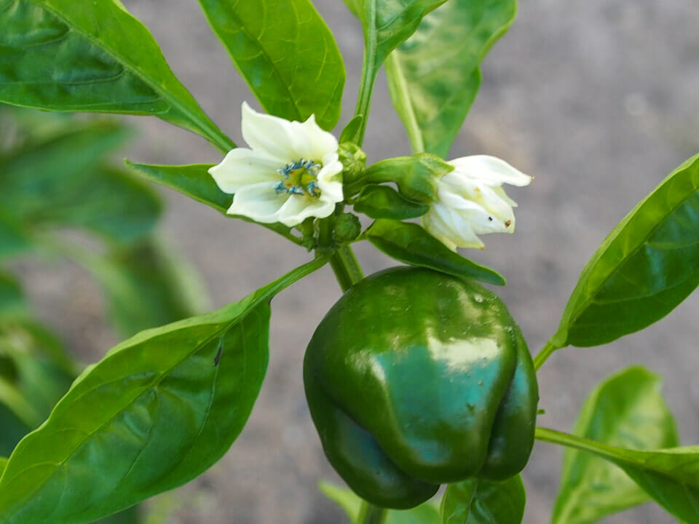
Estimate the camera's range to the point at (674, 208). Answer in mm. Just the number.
287
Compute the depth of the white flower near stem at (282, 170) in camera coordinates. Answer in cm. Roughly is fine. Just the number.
28
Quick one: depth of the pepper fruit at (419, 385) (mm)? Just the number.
264
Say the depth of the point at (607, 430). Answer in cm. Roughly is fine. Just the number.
40
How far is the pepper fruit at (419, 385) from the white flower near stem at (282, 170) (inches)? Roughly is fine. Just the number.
2
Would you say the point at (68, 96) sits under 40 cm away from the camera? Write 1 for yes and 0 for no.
1
